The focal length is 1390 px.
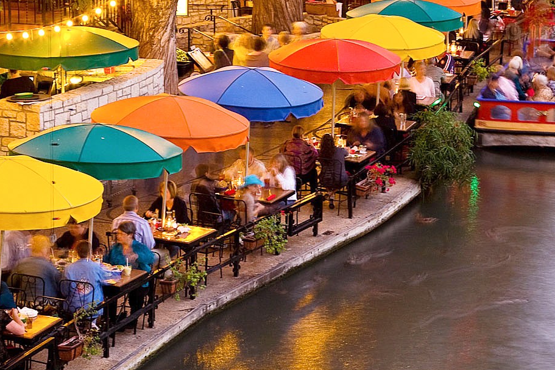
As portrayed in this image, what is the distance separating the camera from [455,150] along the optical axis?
68.0ft

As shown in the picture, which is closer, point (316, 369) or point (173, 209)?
point (316, 369)

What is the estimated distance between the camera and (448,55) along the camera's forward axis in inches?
1038

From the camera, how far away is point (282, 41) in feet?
90.3

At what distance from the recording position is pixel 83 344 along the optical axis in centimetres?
1340

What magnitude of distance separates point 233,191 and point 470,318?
3603mm

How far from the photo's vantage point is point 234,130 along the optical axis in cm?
1622

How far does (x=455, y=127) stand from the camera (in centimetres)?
2094

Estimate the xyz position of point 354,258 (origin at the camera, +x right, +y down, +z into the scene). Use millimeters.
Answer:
(964, 919, 17420)

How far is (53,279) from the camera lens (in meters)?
13.6

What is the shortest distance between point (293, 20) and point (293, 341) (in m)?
14.7

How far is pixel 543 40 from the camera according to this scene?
89.6 ft

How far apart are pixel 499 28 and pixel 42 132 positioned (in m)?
14.6

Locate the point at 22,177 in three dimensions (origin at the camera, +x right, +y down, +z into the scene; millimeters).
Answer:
(-2336, -74, 12886)

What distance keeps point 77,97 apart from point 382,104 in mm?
4781

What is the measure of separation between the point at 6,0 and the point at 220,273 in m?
7.28

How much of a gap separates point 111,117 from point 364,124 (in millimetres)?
4991

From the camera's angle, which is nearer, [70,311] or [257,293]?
[70,311]

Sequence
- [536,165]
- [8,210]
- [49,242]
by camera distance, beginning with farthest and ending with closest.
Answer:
[536,165], [49,242], [8,210]

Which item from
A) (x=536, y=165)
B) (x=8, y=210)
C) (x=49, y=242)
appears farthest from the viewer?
(x=536, y=165)

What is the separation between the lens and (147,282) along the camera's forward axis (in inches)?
573

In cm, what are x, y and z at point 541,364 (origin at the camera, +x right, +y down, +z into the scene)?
(269, 183, 1409)

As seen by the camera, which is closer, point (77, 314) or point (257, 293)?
point (77, 314)
